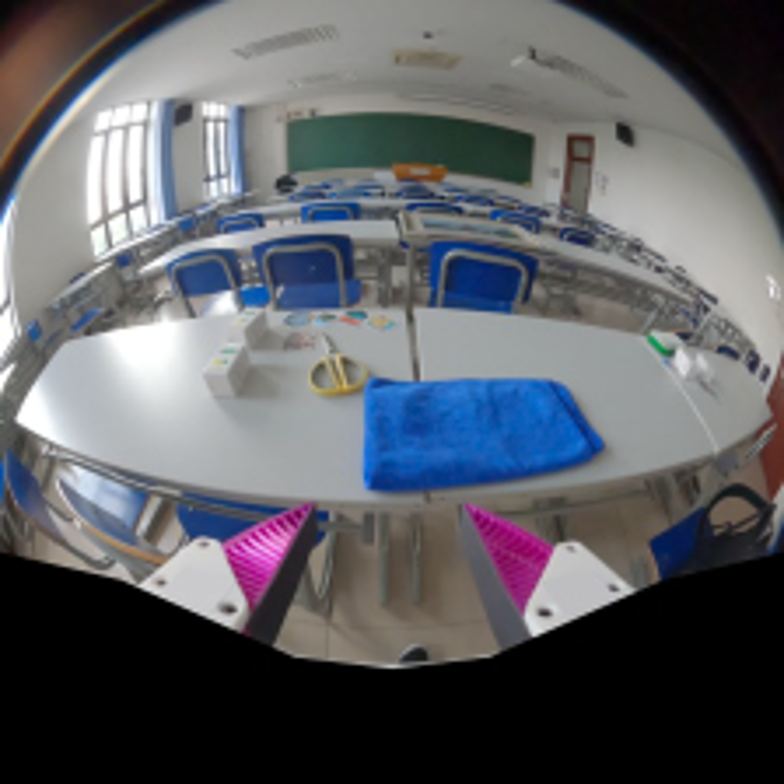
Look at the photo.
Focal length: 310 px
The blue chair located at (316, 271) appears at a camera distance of 106 centimeters.
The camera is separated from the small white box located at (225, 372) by 37 centimeters.
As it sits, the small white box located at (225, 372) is 4 centimeters tall.
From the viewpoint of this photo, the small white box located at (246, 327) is 46 centimeters away.
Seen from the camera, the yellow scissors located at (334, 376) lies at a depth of 42 centimeters.
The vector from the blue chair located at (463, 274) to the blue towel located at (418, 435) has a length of 82 centimeters.
